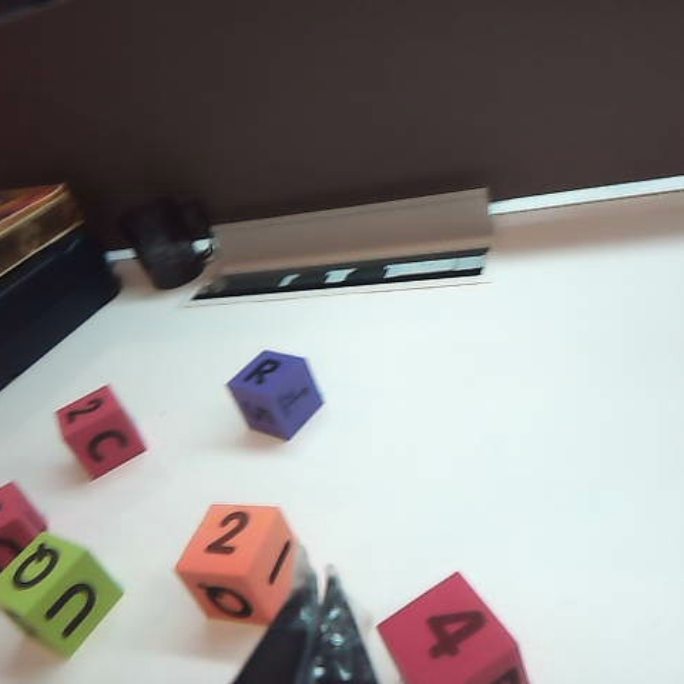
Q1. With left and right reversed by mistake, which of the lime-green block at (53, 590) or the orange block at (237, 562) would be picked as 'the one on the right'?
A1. The lime-green block.

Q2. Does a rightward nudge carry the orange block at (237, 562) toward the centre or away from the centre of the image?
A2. Toward the centre.

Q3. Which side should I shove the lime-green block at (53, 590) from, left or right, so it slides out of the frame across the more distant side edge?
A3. Left.

